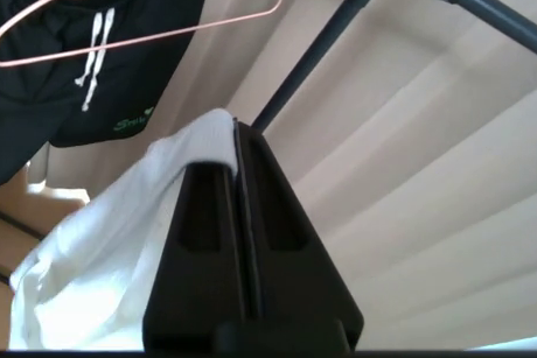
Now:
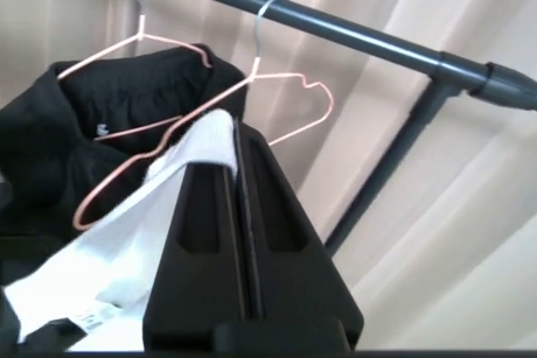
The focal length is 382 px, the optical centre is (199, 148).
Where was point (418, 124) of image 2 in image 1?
[353, 7]
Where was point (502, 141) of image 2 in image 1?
[432, 60]
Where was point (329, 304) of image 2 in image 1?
on the gripper
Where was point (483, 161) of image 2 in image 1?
[411, 78]
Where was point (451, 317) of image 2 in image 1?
[352, 221]
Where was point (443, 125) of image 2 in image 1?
[384, 36]
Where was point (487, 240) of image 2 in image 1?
[397, 155]
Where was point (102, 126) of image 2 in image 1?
out of view
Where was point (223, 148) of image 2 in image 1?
on the gripper
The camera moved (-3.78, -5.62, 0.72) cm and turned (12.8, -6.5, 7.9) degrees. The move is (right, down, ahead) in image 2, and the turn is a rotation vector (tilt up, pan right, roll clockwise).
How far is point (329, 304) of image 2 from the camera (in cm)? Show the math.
Same point in image 1: it moves with the camera, so can't triangulate
Estimated depth ≈ 7.2 cm
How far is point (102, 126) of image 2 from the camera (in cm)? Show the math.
Same point in image 1: out of view, so can't triangulate
Estimated depth ≈ 52.8 cm
